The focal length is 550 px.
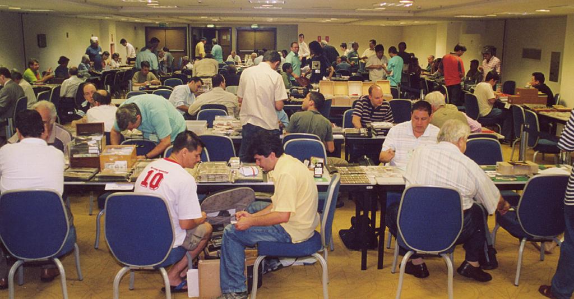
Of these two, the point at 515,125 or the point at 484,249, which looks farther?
the point at 515,125

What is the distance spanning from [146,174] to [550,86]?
42.7 ft

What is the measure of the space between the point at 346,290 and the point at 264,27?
75.8 feet

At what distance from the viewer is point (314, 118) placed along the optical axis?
575 centimetres

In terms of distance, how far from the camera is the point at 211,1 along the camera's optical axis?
11.6m

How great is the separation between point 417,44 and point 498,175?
2009cm

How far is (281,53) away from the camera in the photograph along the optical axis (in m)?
20.1

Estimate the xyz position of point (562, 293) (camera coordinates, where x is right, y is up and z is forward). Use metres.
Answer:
(2.00, -1.05, 4.03)

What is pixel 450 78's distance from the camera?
481 inches

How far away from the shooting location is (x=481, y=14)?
548 inches

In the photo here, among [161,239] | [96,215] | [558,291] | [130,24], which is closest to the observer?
[161,239]

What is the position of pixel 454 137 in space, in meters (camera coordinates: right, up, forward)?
(1.21, 0.09, 3.98)

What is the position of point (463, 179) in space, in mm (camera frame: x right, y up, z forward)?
(1240, -208, 3883)

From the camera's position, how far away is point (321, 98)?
239 inches

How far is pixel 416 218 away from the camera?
12.1ft

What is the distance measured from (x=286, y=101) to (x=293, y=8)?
18.6ft

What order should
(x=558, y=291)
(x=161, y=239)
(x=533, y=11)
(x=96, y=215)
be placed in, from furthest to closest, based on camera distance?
1. (x=533, y=11)
2. (x=96, y=215)
3. (x=558, y=291)
4. (x=161, y=239)

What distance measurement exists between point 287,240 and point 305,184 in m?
0.41

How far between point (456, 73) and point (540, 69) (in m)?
3.91

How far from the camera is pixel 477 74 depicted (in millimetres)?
13398

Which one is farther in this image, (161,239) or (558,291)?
(558,291)

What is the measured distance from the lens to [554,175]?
3887mm

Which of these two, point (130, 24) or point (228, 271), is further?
point (130, 24)
